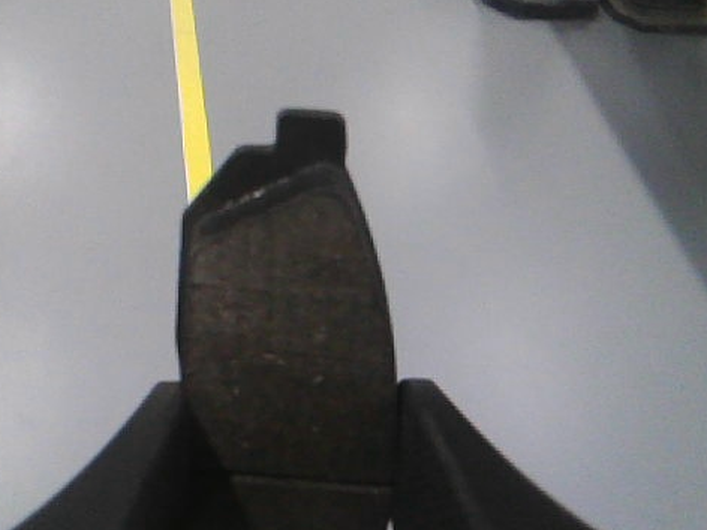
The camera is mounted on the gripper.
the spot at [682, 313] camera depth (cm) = 152
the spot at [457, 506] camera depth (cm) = 10
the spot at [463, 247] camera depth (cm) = 151
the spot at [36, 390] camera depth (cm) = 113
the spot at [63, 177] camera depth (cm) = 140
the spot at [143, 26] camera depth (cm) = 173
